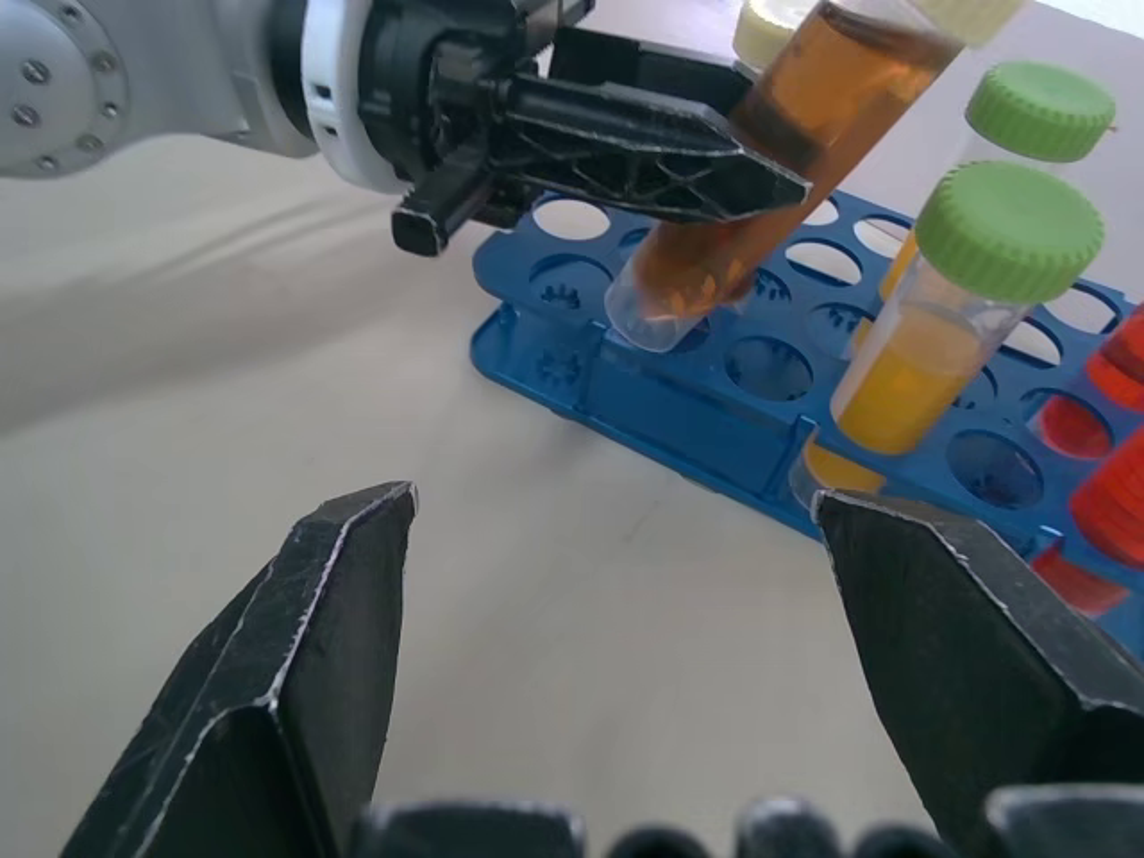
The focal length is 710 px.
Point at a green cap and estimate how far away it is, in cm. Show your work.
Position in the image: (1007, 231)
Edge pixels: (934, 195), (1083, 269)
Size in pixels = √((1083 − 934)² + (269 − 195)²) = 166 px
True size ≈ 3.3 cm
Distance from the camera = focal length × true size ÷ size in pixels = 710 × 3.3 ÷ 166 = 14.1 cm
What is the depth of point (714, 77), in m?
0.196
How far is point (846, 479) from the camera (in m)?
0.215
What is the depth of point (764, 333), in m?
0.228
